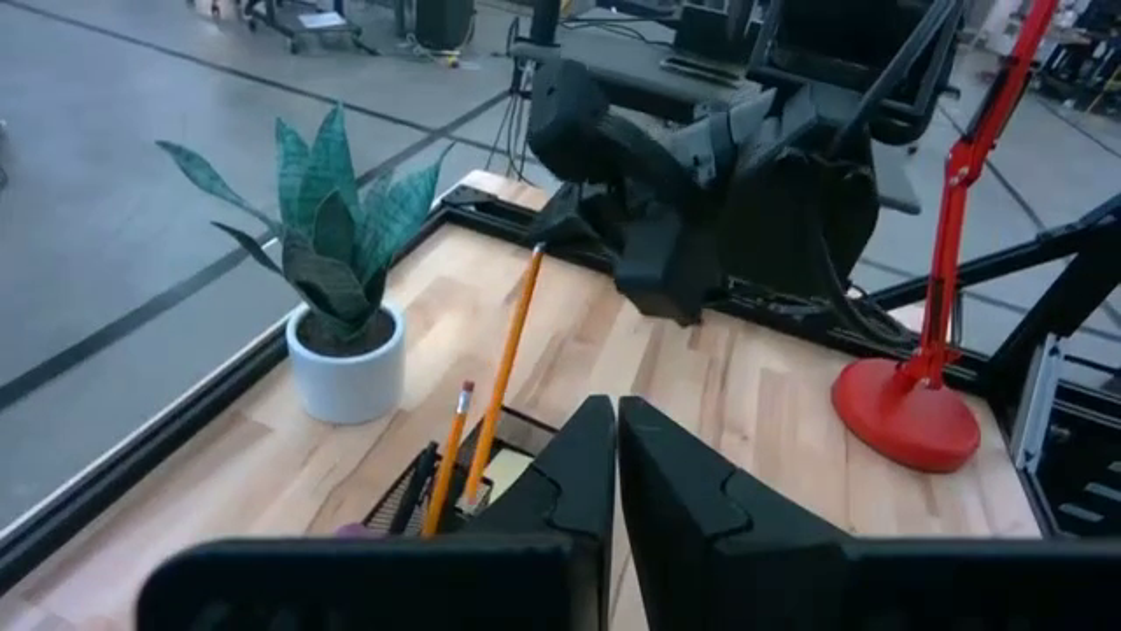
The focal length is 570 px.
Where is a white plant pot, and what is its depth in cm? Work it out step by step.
Location: (347, 386)
Opposite edges: (293, 365), (404, 363)
Size in the image = √((404 - 293)² + (365 - 363)²) = 111 px
Actual size ≈ 8.7 cm
Distance = focal length × actual size / size in the image = 570 × 8.7 / 111 = 44.7 cm
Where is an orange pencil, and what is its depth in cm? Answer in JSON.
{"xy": [538, 248], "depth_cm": 39.6}
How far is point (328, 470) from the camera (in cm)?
45.1
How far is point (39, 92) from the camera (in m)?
2.93
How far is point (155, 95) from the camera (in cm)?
311.5
